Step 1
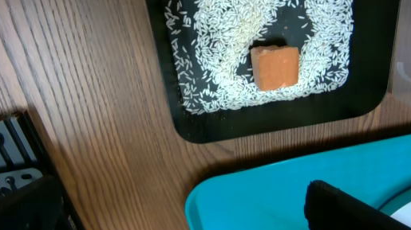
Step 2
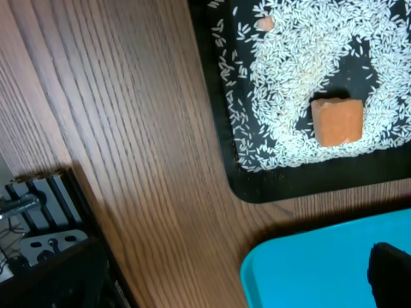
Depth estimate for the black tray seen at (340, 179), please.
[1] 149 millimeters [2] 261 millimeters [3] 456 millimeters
2
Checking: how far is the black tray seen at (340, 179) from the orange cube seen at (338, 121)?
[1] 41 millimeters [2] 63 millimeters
2
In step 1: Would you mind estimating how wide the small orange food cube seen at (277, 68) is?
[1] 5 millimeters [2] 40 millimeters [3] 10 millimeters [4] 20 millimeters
2
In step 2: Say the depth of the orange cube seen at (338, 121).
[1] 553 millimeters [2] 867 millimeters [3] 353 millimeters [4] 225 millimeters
4
